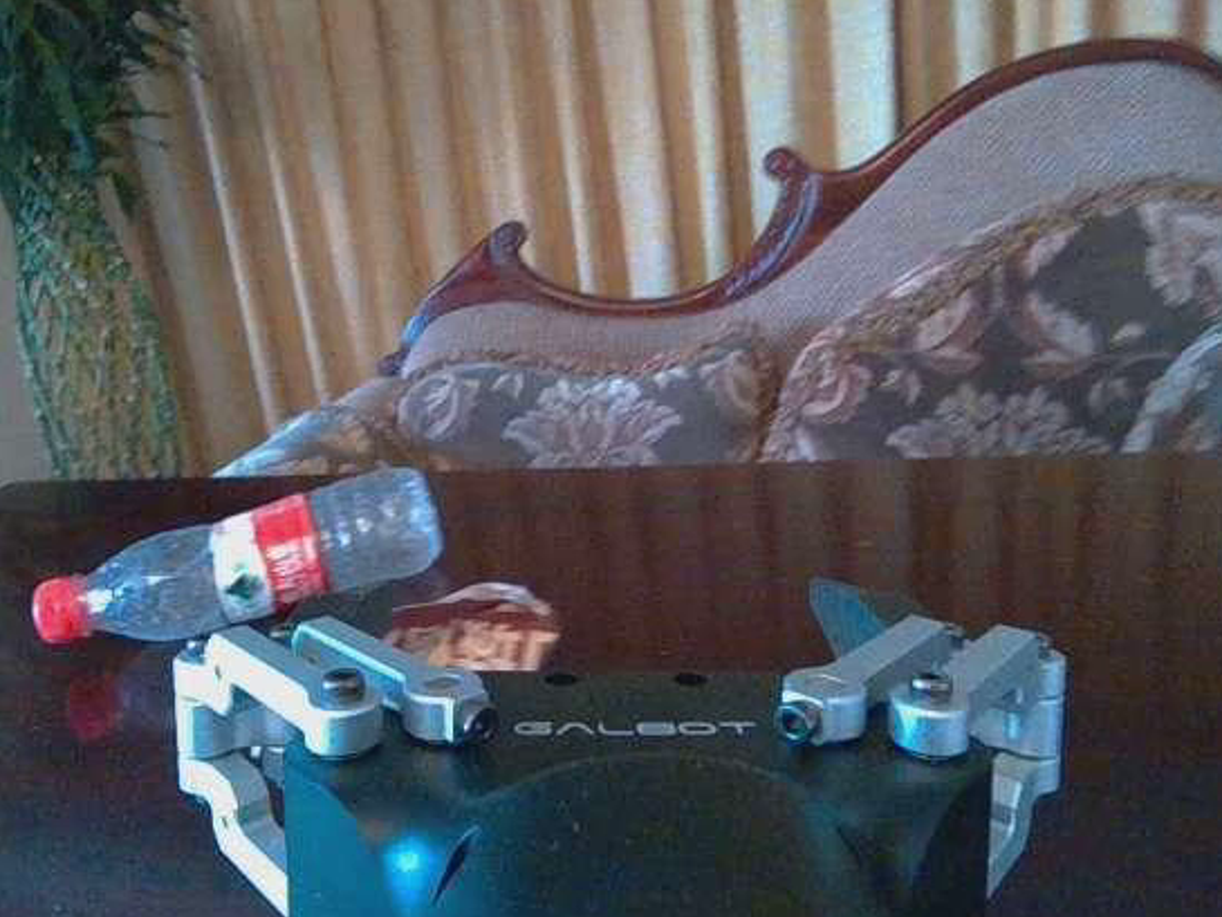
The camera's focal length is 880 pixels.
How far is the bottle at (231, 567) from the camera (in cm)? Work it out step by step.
True size ≈ 20.8 cm
Edge pixels: (37, 623), (436, 510)
Size in the image = √((436 − 37)² + (623 − 510)²) = 415 px
Depth = focal length × true size ÷ size in the image = 880 × 20.8 ÷ 415 = 44.1 cm
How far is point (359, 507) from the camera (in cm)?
47.6
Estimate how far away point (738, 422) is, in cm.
153.0
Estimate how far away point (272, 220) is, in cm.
255.0
